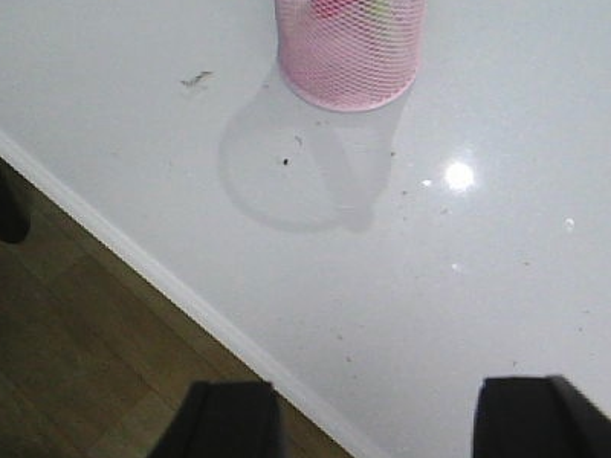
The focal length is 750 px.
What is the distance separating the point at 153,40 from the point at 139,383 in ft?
2.556

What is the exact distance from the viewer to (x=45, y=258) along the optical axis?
123.2 cm

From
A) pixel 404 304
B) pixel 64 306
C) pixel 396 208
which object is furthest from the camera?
pixel 64 306

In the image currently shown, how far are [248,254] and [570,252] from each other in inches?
6.37

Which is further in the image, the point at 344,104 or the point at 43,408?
the point at 43,408

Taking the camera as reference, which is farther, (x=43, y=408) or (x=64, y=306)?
(x=64, y=306)

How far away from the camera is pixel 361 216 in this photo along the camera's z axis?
0.384 metres

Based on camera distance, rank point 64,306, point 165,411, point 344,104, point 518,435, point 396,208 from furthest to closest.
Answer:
point 64,306 → point 165,411 → point 344,104 → point 396,208 → point 518,435

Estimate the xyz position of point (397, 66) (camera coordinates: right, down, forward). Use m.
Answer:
(0.049, -0.086, 0.395)

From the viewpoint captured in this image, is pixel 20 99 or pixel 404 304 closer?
pixel 404 304

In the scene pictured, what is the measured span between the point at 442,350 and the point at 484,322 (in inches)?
1.01

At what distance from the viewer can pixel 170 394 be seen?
3.672 feet

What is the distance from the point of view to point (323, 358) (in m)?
0.348

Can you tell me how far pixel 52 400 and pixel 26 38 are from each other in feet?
2.599

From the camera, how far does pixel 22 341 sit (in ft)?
3.829

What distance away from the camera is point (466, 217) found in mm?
383

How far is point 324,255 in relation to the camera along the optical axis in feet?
1.227

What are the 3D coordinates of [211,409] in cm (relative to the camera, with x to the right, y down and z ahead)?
(-1.3, 2.4, 10.2)

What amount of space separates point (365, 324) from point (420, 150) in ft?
0.346

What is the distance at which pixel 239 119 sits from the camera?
415 mm

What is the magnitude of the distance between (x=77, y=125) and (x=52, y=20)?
7.9 cm

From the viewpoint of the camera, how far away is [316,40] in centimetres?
37.3

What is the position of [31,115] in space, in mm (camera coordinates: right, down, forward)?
(-146, -61, 418)
